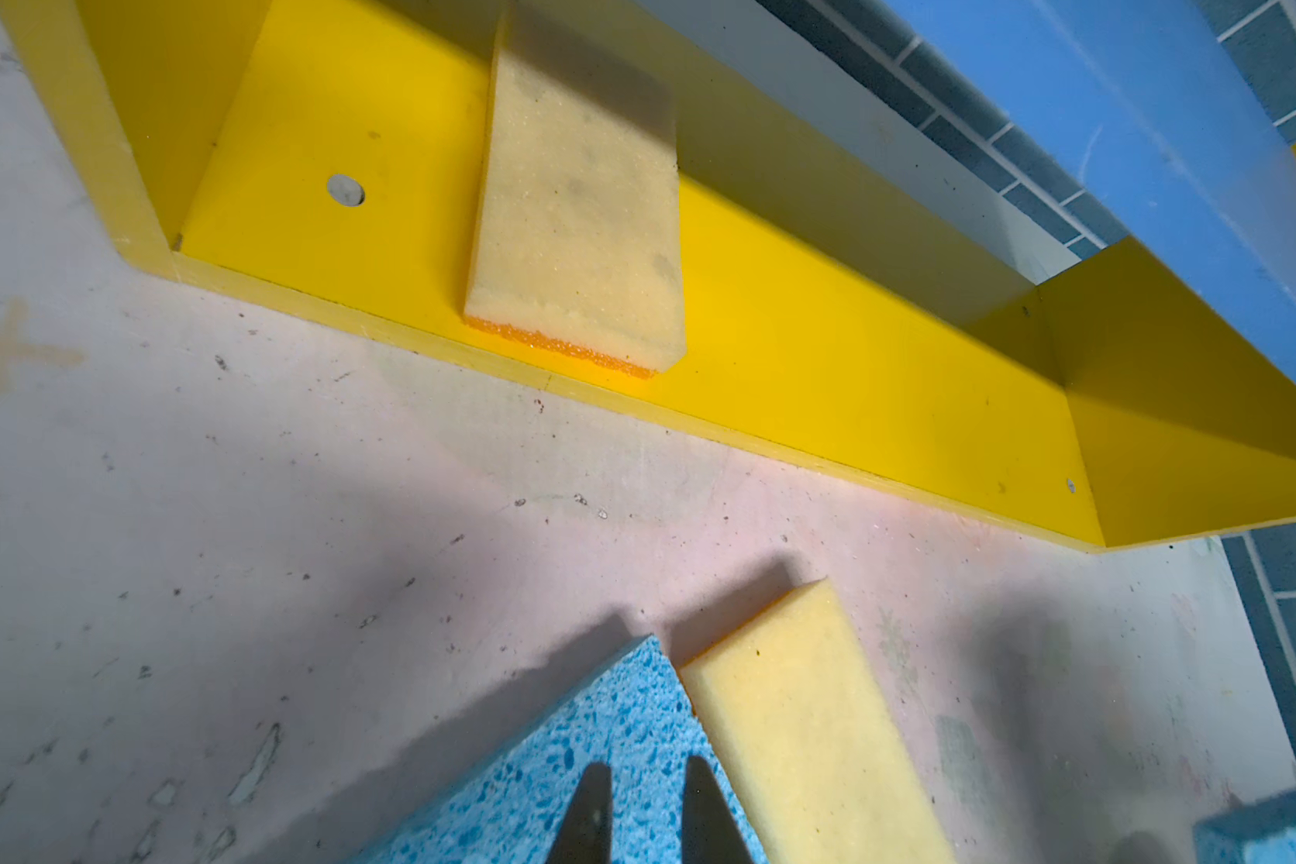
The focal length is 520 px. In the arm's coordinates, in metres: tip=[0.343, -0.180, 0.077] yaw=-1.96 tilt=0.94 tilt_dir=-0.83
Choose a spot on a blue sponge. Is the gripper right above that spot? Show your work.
Blue sponge: at (473, 845)
Spot straight below the gripper: (535, 754)
Error right in the image: about -0.014 m
Error up in the image: about -0.018 m
Image right, in the arm's axes = (cos(yaw), sin(yaw)) = (cos(-1.96), sin(-1.96)) = (-0.379, -0.925)
Image up, in the arm's axes = (-sin(yaw), cos(yaw)) = (0.925, -0.379)
Move = error right * image right + error up * image up = -0.014 * (-0.379, -0.925) + (-0.018) * (0.925, -0.379) = (-0.011, 0.020) m
Target = tip + move = (0.343, -0.180) + (-0.011, 0.020) = (0.332, -0.160) m
Distance to move = sqrt((-0.011)^2 + 0.020^2) = 0.023 m
Lined up (within 0.02 m)? 0.023 >= 0.02, so no
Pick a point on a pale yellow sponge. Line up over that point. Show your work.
Pale yellow sponge: at (577, 263)
Spot straight below the gripper: (535, 754)
Error right in the image: about -0.004 m
Error up in the image: about 0.129 m
Image right, in the arm's axes = (cos(yaw), sin(yaw)) = (cos(-1.96), sin(-1.96)) = (-0.379, -0.925)
Image up, in the arm's axes = (-sin(yaw), cos(yaw)) = (0.925, -0.379)
Move = error right * image right + error up * image up = -0.004 * (-0.379, -0.925) + 0.129 * (0.925, -0.379) = (0.121, -0.045) m
Target = tip + move = (0.343, -0.180) + (0.121, -0.045) = (0.464, -0.225) m
Distance to move = sqrt(0.121^2 + (-0.045)^2) = 0.129 m
Lined up before moving (within 0.02 m)? 0.129 >= 0.02, so no
